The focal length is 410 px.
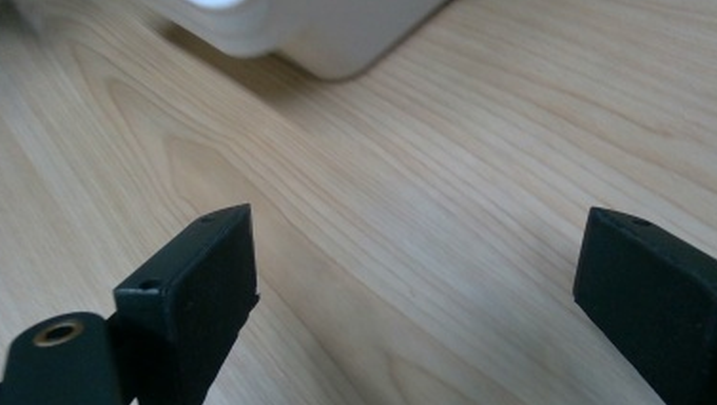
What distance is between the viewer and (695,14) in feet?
0.607

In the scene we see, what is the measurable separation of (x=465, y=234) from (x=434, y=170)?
2.9cm

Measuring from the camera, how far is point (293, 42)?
0.149m

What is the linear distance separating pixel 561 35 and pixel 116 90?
0.685 ft

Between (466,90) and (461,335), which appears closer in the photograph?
(461,335)

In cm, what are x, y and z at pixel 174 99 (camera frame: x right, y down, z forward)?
(-8.3, -4.6, 19.0)

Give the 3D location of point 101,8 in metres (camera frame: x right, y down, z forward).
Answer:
(-0.149, -0.113, 0.246)

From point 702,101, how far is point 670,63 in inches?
0.95

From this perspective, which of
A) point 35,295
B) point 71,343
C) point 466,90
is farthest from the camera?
point 466,90

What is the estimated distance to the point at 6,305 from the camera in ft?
0.452

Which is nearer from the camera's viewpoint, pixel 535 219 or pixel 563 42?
pixel 535 219

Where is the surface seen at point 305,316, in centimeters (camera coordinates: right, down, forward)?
(-1.6, 3.4, 12.3)

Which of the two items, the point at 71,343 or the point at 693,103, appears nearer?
the point at 71,343

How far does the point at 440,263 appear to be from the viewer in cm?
12.8

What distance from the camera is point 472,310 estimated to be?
11.8cm

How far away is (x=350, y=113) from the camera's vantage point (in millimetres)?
172

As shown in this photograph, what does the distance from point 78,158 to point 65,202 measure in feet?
0.075

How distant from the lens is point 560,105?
161 mm

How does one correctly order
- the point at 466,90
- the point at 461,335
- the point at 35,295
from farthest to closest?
the point at 466,90 → the point at 35,295 → the point at 461,335

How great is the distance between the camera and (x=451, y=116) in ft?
0.540

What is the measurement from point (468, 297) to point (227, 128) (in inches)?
4.67

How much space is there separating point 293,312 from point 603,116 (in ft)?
0.444

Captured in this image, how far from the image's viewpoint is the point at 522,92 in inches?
6.63
